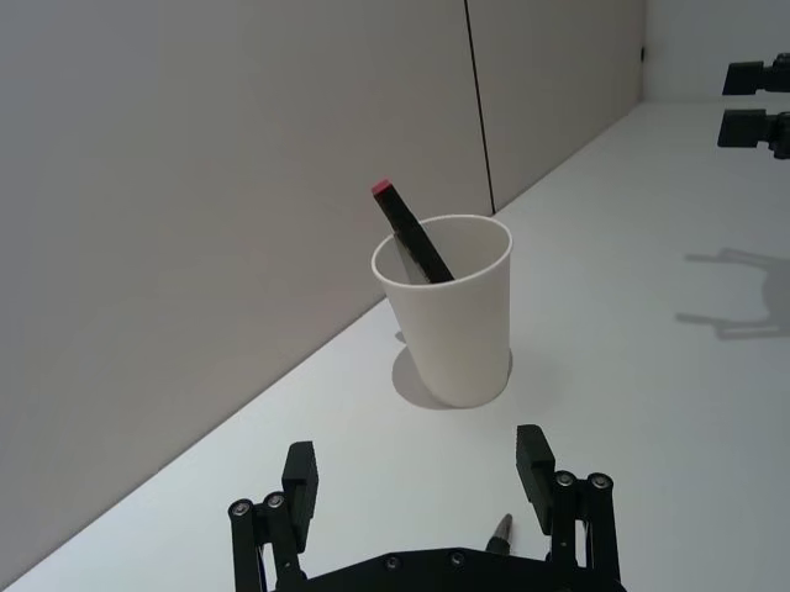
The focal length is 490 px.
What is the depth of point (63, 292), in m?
0.282
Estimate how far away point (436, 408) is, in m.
0.354
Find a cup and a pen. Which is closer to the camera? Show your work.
Cup: pixel (453, 323), depth ≈ 29.1 cm
Pen: pixel (407, 228), depth ≈ 32.2 cm
Comparison: 29.1 < 32.2
Closer to the camera: cup
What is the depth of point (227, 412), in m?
0.383
